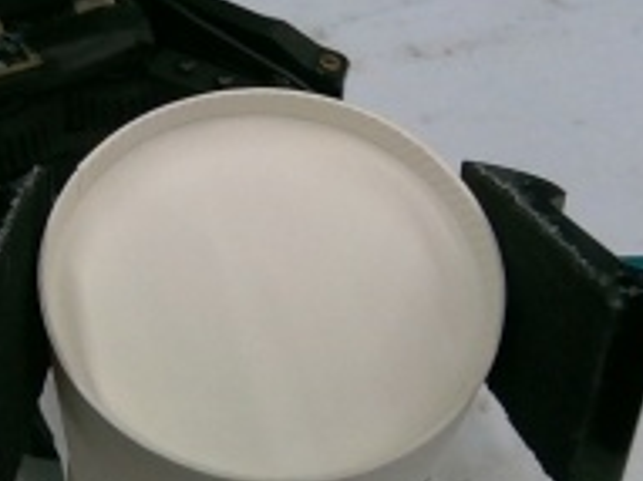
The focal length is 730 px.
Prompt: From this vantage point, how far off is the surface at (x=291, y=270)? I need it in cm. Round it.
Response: about 9 centimetres

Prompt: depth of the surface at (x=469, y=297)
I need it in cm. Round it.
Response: about 9 centimetres

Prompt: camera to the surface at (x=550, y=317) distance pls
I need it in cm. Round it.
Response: about 9 centimetres

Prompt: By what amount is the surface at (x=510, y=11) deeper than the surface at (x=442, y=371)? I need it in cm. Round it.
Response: about 35 centimetres

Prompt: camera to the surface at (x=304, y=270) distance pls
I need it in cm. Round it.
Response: about 9 centimetres

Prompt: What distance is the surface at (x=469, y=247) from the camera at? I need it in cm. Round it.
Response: about 9 centimetres

